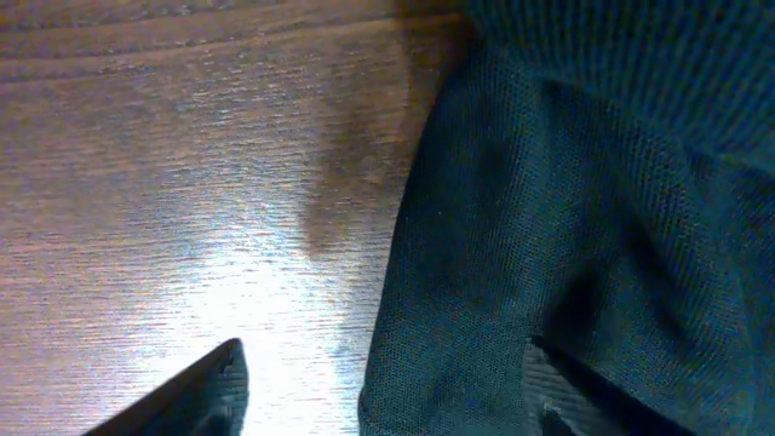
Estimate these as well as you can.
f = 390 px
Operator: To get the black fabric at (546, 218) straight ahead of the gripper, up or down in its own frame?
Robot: up
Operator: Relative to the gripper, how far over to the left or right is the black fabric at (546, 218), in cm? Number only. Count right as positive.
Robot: +3.7
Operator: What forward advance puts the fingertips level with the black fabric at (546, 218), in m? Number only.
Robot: 0.010
